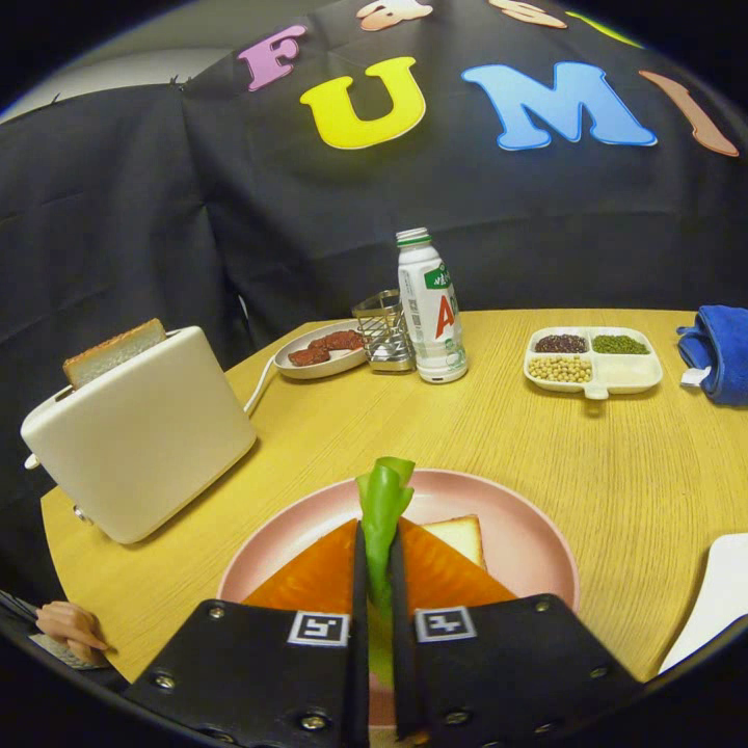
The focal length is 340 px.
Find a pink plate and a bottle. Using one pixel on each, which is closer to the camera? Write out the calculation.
Pink plate: pixel (529, 559), depth ≈ 6.9 cm
Bottle: pixel (423, 273), depth ≈ 14.4 cm
Comparison: 6.9 < 14.4
Closer: pink plate
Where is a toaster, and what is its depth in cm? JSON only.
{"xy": [137, 437], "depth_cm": 10.8}
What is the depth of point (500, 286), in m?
0.26
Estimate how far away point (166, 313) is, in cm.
34.5
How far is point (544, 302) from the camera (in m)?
0.25
